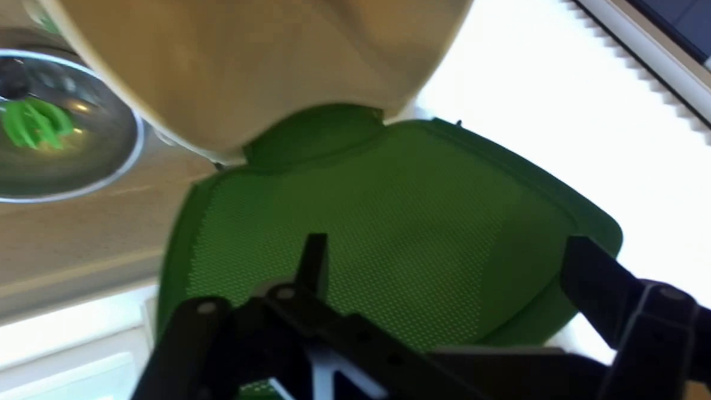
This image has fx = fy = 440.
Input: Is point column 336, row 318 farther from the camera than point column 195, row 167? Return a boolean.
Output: false
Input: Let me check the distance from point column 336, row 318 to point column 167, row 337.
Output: Roughly 0.04 m in a straight line.
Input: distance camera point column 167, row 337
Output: It's roughly 0.10 m from the lens.
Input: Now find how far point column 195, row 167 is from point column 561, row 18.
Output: That's roughly 1.38 m.
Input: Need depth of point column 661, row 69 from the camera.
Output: Depth: 1.37 m.
